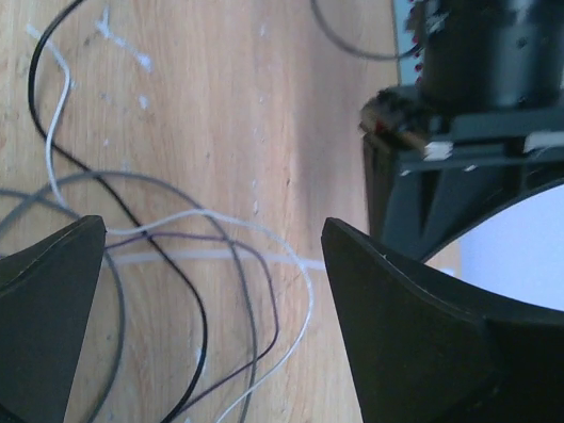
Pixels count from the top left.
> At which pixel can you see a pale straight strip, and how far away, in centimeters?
x=200, y=255, 26.2 cm
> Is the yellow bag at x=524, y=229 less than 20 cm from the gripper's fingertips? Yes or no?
I can't tell, because I don't see any yellow bag.
